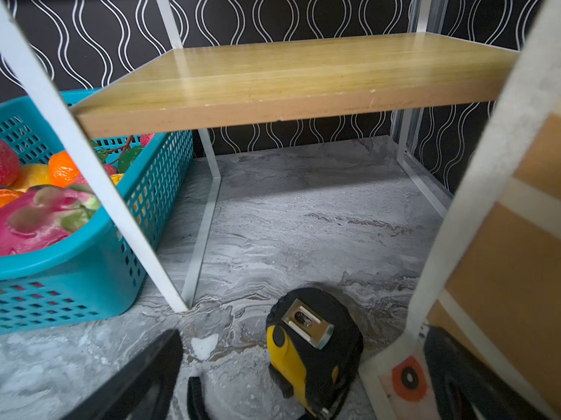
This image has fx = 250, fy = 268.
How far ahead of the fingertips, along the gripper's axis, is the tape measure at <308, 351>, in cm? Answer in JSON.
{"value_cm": 4}
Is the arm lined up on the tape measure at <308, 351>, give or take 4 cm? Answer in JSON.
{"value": false}
